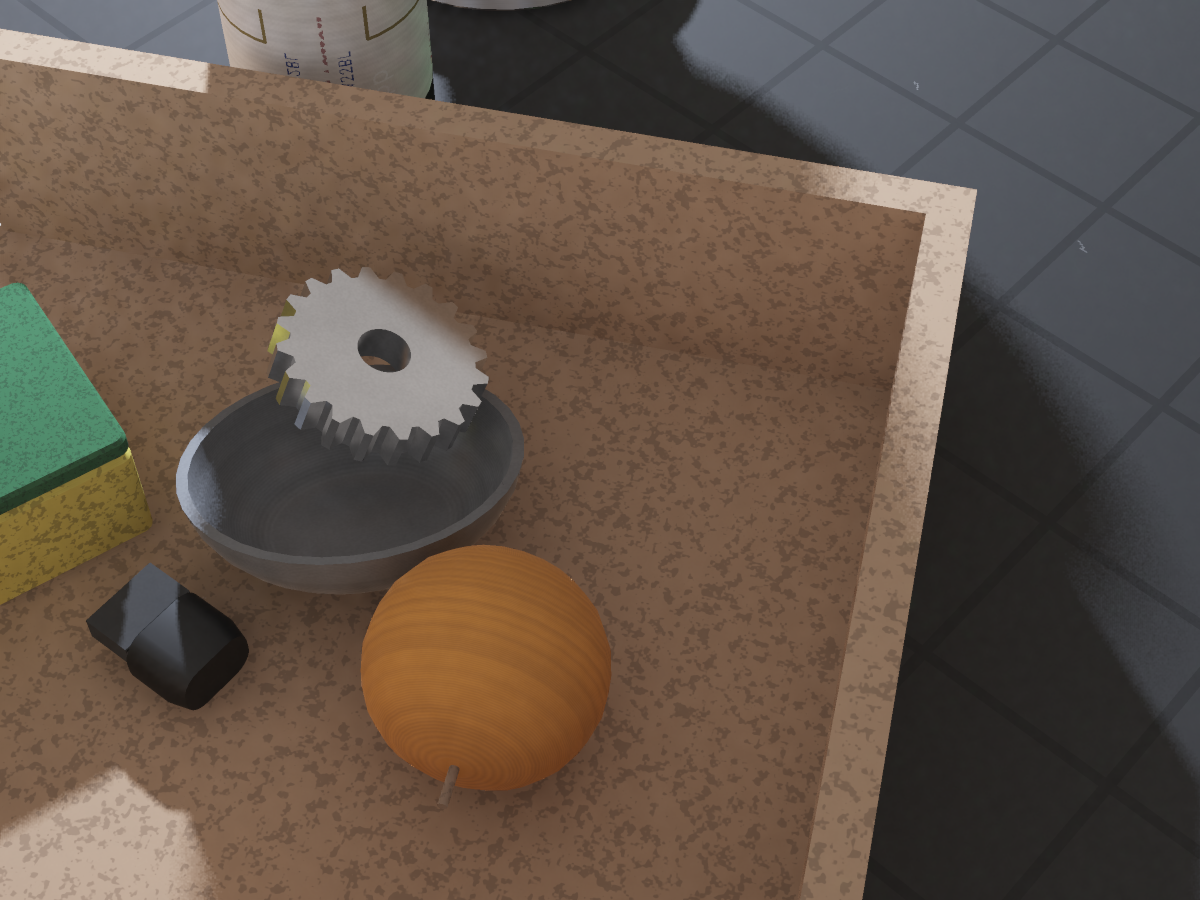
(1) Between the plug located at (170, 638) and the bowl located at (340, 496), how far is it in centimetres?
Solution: 6.6 cm.
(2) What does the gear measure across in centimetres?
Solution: 5.7 cm.
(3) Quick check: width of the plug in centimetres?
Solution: 2.5 cm.
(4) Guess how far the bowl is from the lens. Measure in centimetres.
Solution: 51.2 cm.
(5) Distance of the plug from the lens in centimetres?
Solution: 47.0 cm.
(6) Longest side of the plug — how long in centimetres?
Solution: 3.7 cm.
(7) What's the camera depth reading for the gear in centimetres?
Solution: 48.3 cm.
